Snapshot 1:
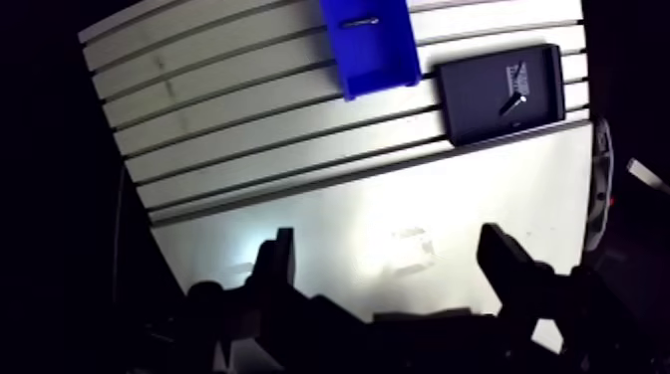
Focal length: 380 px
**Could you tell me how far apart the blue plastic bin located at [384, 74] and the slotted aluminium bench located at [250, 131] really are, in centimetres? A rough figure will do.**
About 21 cm

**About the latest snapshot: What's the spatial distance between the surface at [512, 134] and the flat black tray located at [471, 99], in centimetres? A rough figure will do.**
About 9 cm

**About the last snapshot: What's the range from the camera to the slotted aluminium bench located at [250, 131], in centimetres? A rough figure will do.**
About 56 cm

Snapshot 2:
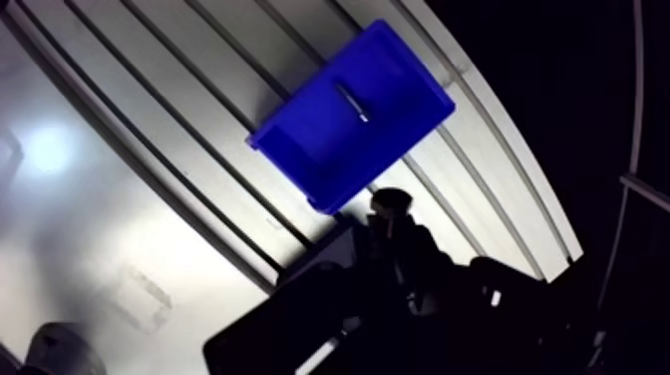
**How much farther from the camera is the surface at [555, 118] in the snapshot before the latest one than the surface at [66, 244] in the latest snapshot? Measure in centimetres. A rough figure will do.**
9 cm

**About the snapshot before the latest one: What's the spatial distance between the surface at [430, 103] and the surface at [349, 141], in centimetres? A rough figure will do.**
About 13 cm

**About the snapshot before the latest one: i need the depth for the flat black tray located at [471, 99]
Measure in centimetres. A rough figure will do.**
About 53 cm

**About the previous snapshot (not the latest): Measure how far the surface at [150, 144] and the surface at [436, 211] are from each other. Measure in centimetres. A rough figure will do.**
About 47 cm

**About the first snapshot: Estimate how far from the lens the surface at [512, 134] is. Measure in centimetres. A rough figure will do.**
About 55 cm

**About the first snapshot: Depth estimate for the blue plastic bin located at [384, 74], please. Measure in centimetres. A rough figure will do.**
About 51 cm

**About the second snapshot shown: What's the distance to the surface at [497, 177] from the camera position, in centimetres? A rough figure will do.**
About 42 cm

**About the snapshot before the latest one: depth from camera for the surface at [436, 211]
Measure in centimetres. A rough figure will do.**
About 61 cm

